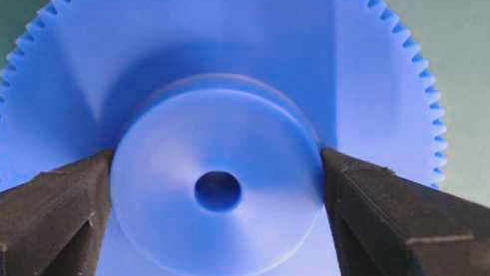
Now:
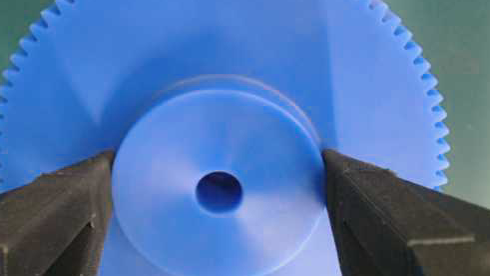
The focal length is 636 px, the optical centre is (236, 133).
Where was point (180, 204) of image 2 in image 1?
moved
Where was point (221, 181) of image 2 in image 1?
moved
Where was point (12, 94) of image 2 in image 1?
moved
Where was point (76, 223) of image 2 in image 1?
on the gripper
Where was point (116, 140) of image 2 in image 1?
moved
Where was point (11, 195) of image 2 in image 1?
on the gripper
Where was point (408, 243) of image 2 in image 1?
on the gripper
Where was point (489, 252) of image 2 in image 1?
on the gripper
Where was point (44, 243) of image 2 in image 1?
on the gripper
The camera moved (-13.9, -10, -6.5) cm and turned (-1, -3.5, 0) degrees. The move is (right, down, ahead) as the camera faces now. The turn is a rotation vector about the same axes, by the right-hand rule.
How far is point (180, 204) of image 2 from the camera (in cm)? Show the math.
In image 1: it moved, so can't triangulate
Estimated depth ≈ 16.1 cm
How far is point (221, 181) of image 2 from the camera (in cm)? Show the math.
In image 1: it moved, so can't triangulate
Estimated depth ≈ 17.1 cm
